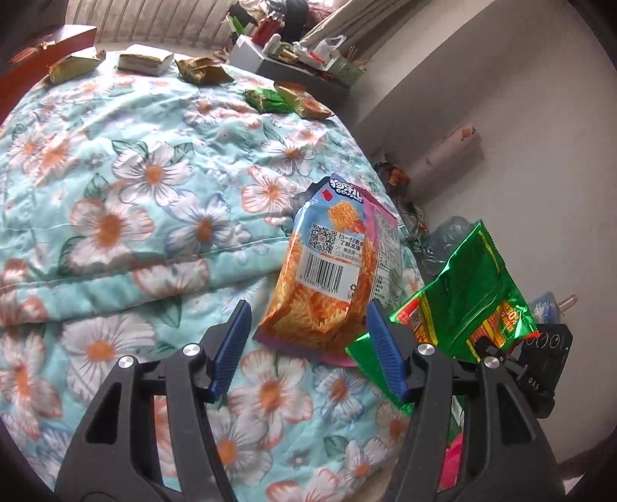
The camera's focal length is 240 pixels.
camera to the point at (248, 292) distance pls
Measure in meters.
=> Looks like 0.167 m.
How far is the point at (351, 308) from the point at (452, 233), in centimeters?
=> Somewhere around 138.8 cm.
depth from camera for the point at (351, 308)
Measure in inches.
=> It's roughly 7.1 in from the lens.
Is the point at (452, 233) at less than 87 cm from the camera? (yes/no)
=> No
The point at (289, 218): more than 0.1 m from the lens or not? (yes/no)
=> Yes
